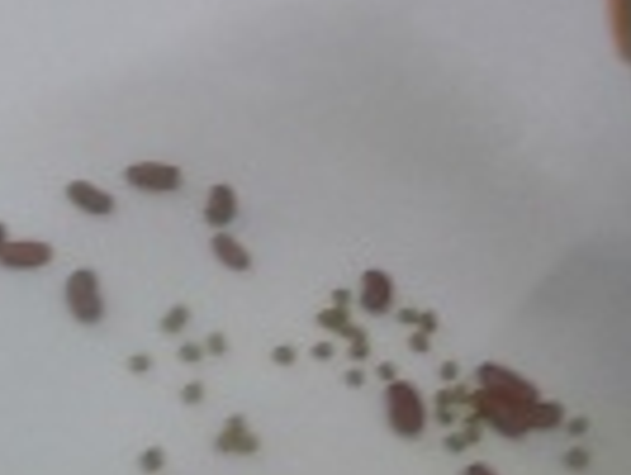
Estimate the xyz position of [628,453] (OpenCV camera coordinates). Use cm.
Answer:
(7.8, 5.4, 28.1)

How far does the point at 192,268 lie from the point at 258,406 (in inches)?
2.14

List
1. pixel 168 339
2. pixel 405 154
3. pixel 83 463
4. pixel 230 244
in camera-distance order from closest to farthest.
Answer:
pixel 83 463, pixel 168 339, pixel 230 244, pixel 405 154

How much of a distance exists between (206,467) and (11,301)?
0.248ft

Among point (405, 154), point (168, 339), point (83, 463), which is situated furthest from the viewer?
point (405, 154)

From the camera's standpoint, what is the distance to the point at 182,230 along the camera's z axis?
31.9cm

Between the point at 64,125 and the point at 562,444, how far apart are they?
191 millimetres

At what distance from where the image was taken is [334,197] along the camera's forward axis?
34.6cm

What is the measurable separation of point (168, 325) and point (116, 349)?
17mm

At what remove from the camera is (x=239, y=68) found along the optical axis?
0.402m

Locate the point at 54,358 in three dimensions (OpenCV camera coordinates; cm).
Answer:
(-6.9, 3.2, 26.8)

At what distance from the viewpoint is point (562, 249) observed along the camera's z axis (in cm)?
34.4

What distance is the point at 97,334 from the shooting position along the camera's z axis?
27.8cm

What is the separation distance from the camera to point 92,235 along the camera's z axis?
30.9 cm

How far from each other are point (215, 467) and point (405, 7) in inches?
10.98

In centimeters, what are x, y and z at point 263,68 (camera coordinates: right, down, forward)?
(-2.2, -6.7, 40.5)

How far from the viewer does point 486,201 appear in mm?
359

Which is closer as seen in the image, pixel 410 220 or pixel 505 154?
pixel 410 220

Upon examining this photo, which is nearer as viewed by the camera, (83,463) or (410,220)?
(83,463)

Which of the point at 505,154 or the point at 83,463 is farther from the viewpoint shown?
the point at 505,154

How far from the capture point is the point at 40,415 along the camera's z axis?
9.95 inches

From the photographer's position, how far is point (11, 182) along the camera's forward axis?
12.71 inches
